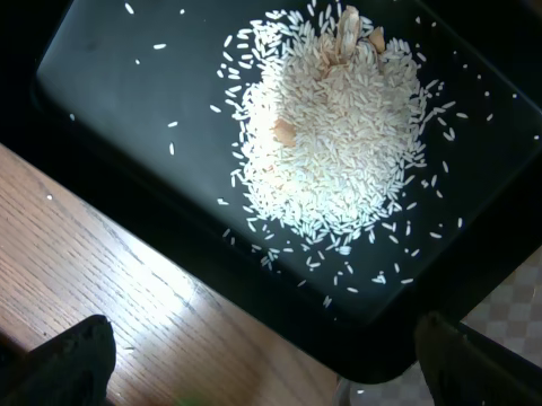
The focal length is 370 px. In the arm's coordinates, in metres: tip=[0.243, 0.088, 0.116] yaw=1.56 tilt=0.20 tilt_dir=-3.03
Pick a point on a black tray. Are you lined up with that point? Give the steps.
Black tray: pixel (514, 208)
Spot straight below the gripper: (266, 207)
Offset right in the image ≈ 0.136 m
Offset up in the image ≈ 0.005 m
Image right, in the arm's axes = (cos(yaw), sin(yaw)) = (cos(1.56), sin(1.56)) = (0.011, 1.000)
Image up, in the arm's axes = (-sin(yaw), cos(yaw)) = (-1.000, 0.011)
Move = offset right × image right + offset up × image up = 0.136 × (0.011, 1.000) + 0.005 × (-1.000, 0.011) = (-0.004, 0.136) m
Target = tip + move = (0.243, 0.088) + (-0.004, 0.136) = (0.239, 0.224) m
Distance to move = √((-0.004)² + 0.136²) = 0.136 m
Lined up (within 0.02 m)? 0.136 ≥ 0.02, so no
